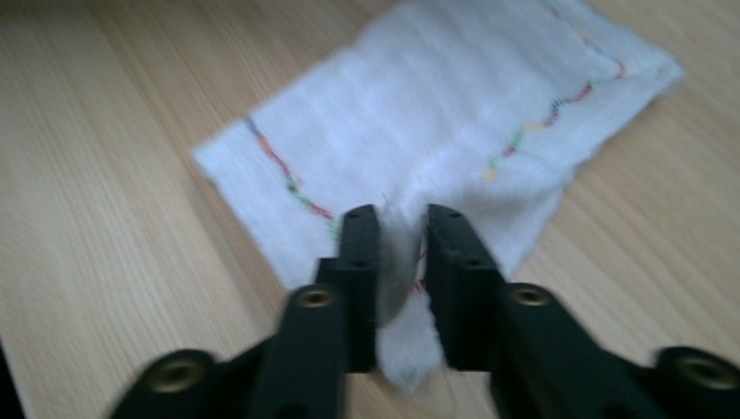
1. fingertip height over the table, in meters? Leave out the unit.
0.054
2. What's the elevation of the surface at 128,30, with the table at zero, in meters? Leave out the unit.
0.000
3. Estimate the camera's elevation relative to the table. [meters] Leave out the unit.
0.155
